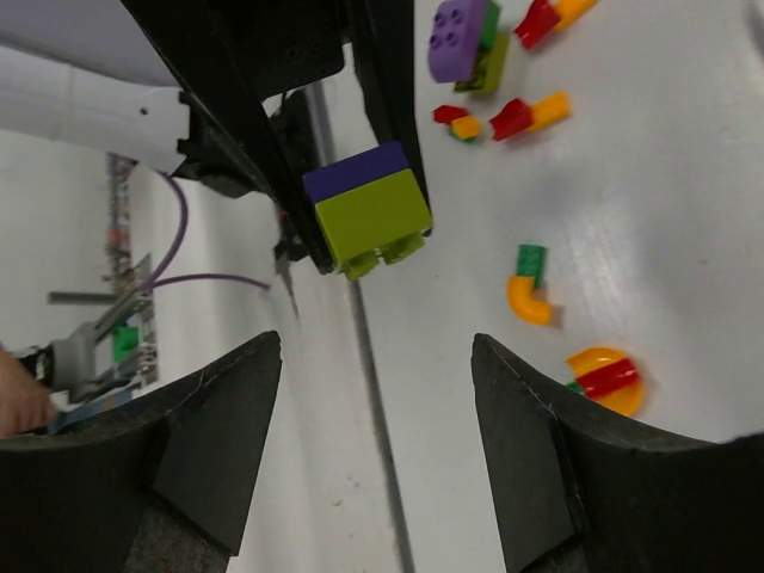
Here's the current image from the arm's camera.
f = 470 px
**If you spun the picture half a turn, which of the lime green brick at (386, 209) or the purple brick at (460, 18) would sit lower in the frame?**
the purple brick

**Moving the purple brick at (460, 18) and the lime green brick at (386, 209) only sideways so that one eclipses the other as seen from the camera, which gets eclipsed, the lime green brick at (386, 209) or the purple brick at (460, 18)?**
the purple brick

